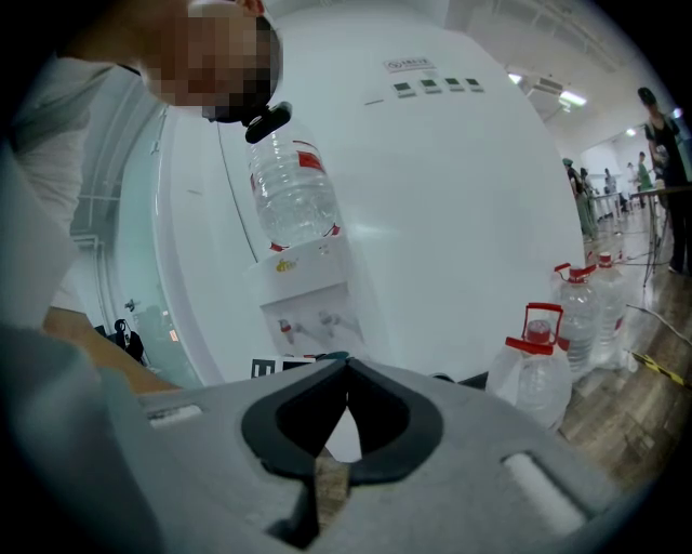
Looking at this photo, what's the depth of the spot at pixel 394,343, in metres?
About 0.639 m.
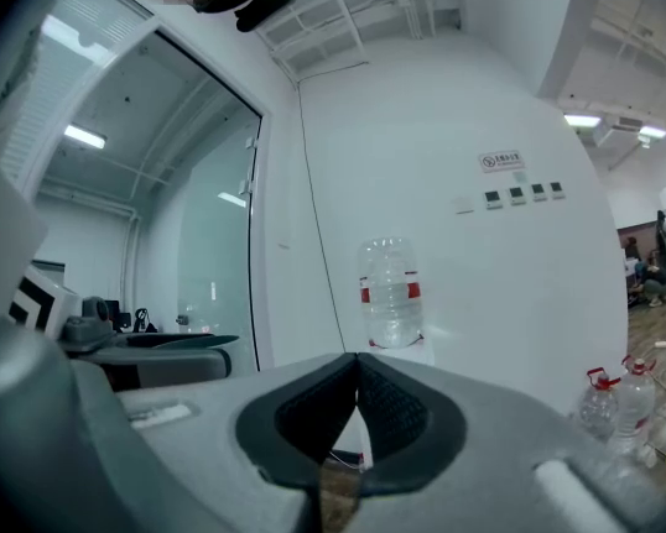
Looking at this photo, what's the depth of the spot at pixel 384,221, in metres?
About 0.945 m.
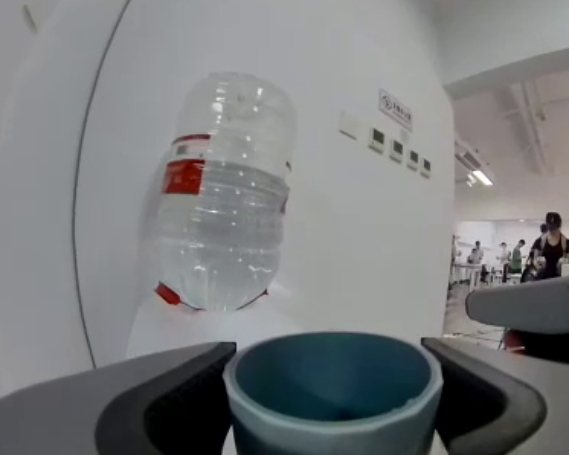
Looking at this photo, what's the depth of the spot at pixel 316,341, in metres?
About 0.095 m.
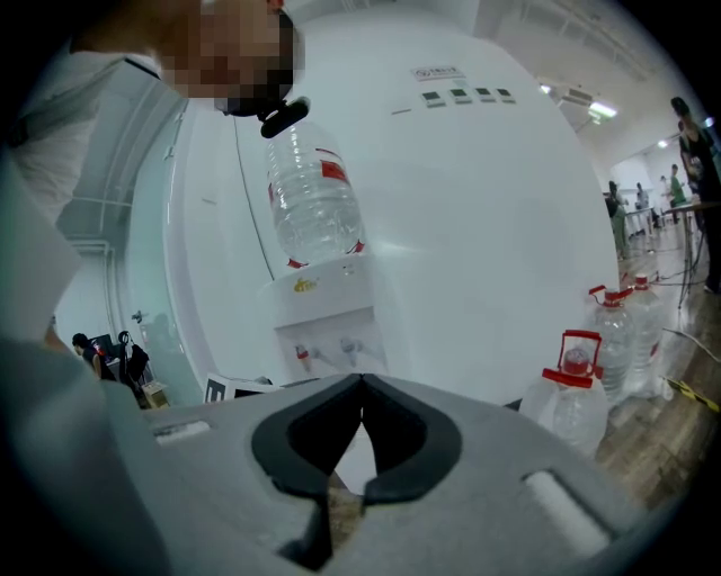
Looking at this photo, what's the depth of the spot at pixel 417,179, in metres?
About 0.540 m.
